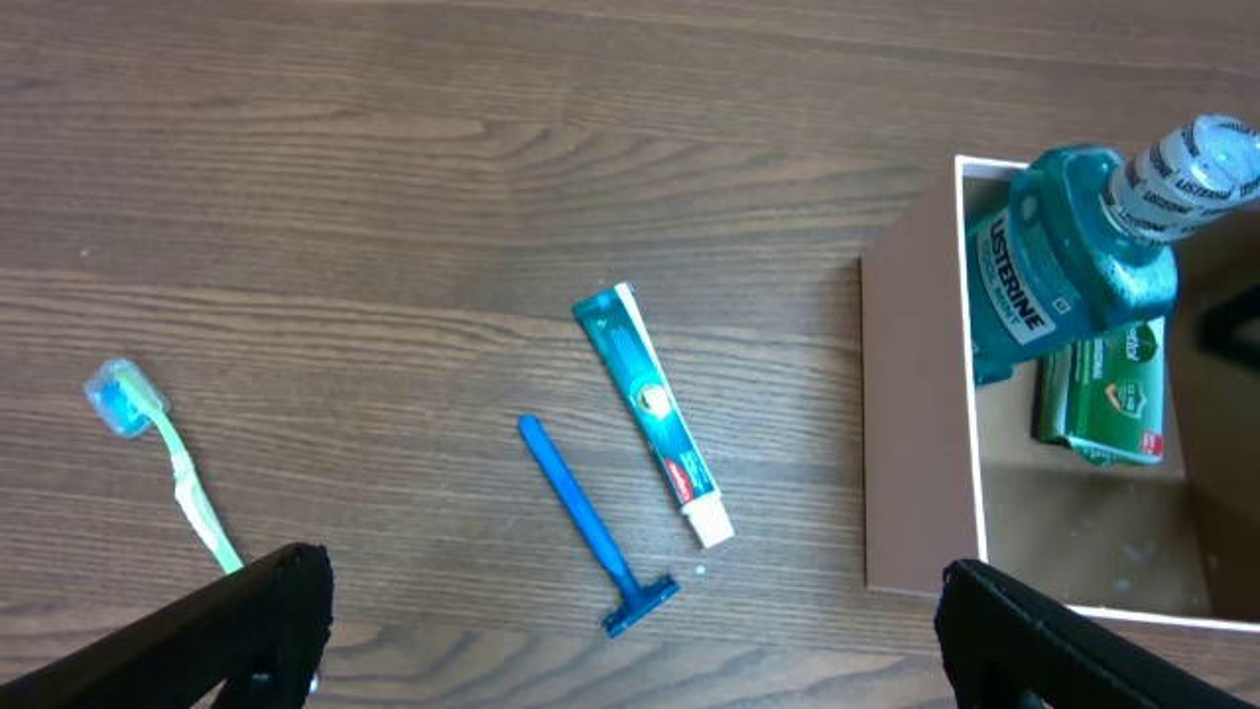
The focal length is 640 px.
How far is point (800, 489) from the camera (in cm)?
33.0
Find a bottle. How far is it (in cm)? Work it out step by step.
Pixel: (1070, 253)
Endpoints: (1072, 146), (1141, 319)
Size in pixels = √((1141 - 1072)² + (319 - 146)²) = 186 px
Actual size ≈ 7.0 cm
Depth = focal length · actual size / size in pixels = 640 · 7.0 / 186 = 24.1 cm
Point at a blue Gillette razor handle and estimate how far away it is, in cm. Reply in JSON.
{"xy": [640, 597], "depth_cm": 29.9}
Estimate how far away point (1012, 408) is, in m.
0.350
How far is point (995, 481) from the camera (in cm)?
33.7
